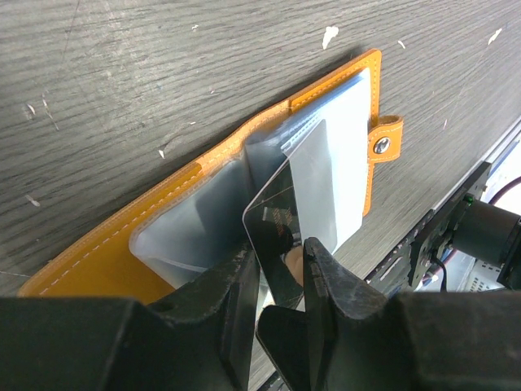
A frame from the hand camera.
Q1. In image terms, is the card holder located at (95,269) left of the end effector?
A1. yep

